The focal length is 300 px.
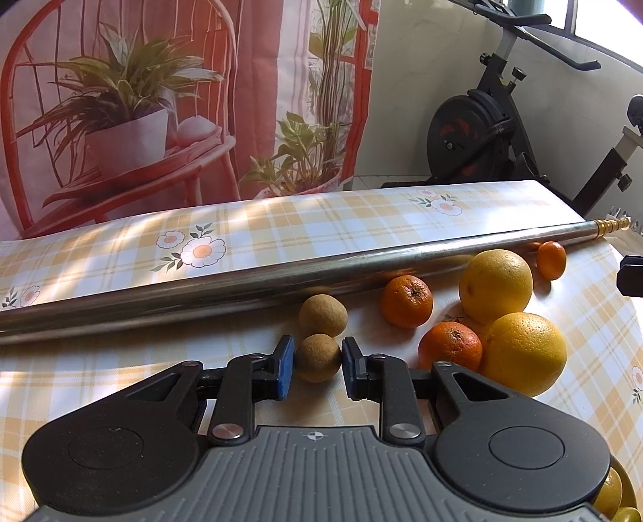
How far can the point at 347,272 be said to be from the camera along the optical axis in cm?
19.3

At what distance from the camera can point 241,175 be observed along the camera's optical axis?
60.6cm

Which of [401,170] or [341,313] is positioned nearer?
[341,313]

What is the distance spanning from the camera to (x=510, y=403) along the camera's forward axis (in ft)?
0.203

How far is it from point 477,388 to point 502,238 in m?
0.207

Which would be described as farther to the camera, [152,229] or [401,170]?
[401,170]

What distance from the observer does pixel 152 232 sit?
252mm

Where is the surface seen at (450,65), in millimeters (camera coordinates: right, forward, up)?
(629, 1048, 959)

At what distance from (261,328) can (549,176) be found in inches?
50.05

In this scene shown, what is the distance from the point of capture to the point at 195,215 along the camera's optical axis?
0.907 ft

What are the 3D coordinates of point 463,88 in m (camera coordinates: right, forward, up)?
(0.716, 1.124, 0.889)

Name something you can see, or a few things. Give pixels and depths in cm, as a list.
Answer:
- large yellow citrus [522,353]: 12.8 cm
- tiny orange fruit [551,260]: 22.5 cm
- small brown round fruit [318,358]: 14.2 cm
- long metal pole [200,289]: 17.1 cm

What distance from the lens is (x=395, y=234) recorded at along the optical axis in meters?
0.270

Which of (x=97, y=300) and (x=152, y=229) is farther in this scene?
(x=152, y=229)

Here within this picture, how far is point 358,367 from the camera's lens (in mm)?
110

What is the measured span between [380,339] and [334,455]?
0.451ft

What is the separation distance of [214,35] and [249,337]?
1.575ft

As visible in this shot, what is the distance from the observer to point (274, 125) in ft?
1.953
